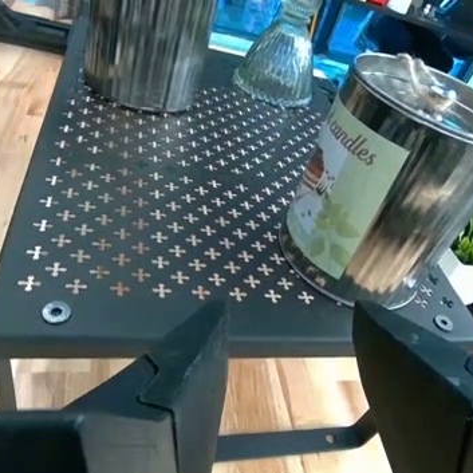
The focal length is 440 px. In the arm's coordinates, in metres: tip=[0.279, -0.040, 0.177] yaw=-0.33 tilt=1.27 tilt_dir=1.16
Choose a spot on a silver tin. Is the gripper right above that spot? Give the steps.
Silver tin: pixel (417, 149)
Spot straight below the gripper: (243, 430)
Offset right in the image ≈ 0.041 m
Offset up in the image ≈ 0.064 m
Image right, in the arm's axes = (cos(yaw), sin(yaw)) = (cos(-0.33), sin(-0.33)) = (0.946, -0.324)
Image up, in the arm's axes = (-sin(yaw), cos(yaw)) = (0.324, 0.946)
Move = offset right * image right + offset up * image up = 0.041 * (0.946, -0.324) + 0.064 * (0.324, 0.946) = (0.060, 0.047) m
Target = tip + move = (0.279, -0.040) + (0.060, 0.047) = (0.339, 0.007) m
Length of the move = sqrt(0.060^2 + 0.047^2) = 0.076 m
Lined up (within 0.02 m)? 0.076 >= 0.02, so no
